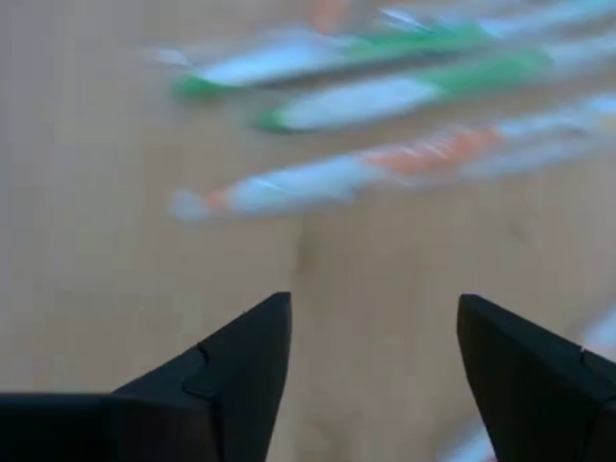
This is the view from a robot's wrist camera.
* **pixel x=319, y=262 depth estimate (cm):** 16.9
* **Euclidean pixel x=319, y=262–pixel x=444, y=224 (cm):** 5.3
* **camera-to-pixel x=477, y=45 distance (cm):** 16.6
* **pixel x=521, y=105 distance from lens (cm):** 16.9
* **estimated depth of pixel x=186, y=89 (cm):** 16.6
